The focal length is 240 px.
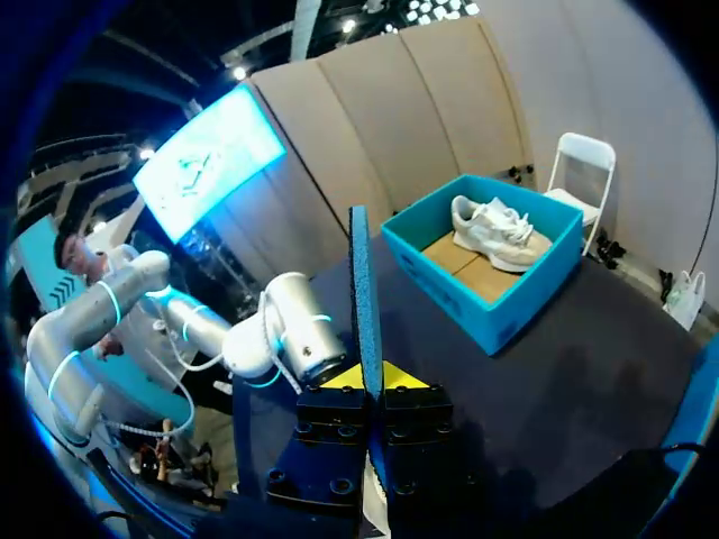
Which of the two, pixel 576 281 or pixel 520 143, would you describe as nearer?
pixel 576 281

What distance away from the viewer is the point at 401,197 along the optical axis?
229.7 cm

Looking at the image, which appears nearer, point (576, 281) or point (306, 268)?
point (576, 281)

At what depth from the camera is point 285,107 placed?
1.29 metres

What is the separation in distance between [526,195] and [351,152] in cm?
174.3

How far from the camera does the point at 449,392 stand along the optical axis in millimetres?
359

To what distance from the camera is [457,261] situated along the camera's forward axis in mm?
568

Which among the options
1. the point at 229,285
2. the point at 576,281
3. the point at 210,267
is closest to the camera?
the point at 576,281

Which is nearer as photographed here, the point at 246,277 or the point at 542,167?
the point at 542,167

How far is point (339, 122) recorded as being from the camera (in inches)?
65.87

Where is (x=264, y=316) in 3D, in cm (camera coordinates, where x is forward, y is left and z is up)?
(36.7, 18.8, -6.8)

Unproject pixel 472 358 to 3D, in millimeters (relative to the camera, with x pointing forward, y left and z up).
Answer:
(385, -175, -149)

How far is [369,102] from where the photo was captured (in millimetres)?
1683

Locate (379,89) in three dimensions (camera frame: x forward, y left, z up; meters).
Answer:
(1.619, -0.032, 1.657)

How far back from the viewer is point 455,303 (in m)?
0.39

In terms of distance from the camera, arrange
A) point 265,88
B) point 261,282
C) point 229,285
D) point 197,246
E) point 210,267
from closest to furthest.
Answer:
point 265,88 < point 197,246 < point 210,267 < point 229,285 < point 261,282

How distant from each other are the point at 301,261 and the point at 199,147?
126.8 centimetres

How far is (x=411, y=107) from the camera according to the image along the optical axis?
1.76m

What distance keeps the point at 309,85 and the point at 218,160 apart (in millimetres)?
925

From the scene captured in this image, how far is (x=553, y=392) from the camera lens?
0.27 m

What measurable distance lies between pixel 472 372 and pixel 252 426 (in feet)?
1.78

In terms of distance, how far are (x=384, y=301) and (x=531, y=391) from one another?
1.309 feet

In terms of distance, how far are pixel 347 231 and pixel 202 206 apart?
3.860 feet
